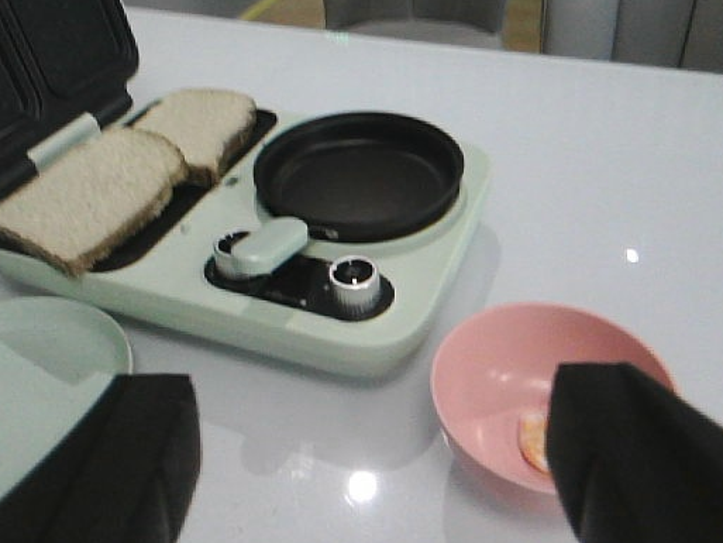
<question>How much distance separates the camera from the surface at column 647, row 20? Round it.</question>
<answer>Approximately 47in.</answer>
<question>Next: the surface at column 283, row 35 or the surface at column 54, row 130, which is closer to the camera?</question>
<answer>Should be the surface at column 54, row 130.</answer>
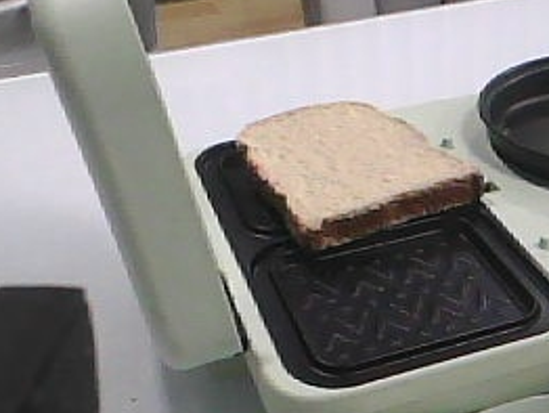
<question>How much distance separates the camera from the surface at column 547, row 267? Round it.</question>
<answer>Approximately 19in.</answer>
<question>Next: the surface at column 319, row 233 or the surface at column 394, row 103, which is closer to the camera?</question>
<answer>Should be the surface at column 319, row 233.</answer>
